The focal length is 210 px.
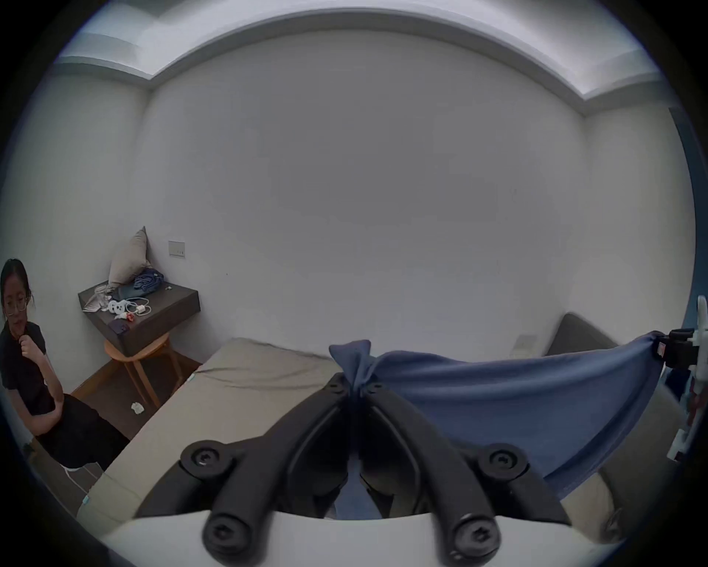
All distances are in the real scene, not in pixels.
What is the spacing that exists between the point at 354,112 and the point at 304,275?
786 mm

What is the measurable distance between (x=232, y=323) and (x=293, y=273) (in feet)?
1.767

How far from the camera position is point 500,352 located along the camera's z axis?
989 mm

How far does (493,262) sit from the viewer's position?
0.853m

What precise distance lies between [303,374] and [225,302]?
606 millimetres

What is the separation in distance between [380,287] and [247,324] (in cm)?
77.5

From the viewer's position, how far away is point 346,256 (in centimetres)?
91.5

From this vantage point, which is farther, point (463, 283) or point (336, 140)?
point (463, 283)

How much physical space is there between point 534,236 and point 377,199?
821mm

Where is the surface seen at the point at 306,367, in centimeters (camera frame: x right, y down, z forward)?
(-24.2, 42.0, 98.9)

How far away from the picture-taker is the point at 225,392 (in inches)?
28.23

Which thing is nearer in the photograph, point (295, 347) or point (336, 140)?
point (336, 140)

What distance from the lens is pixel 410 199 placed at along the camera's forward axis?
0.816 metres

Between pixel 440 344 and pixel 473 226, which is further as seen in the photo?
pixel 440 344

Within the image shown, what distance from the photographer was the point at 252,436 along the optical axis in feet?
1.848

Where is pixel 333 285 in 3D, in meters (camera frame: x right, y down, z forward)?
(-0.095, 0.007, 0.961)

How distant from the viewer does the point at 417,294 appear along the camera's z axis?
93.5cm

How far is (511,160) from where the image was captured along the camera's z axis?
0.696 m

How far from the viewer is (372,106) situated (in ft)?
2.303

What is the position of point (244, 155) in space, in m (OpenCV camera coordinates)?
(-0.535, -0.627, 0.809)

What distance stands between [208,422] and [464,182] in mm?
1436
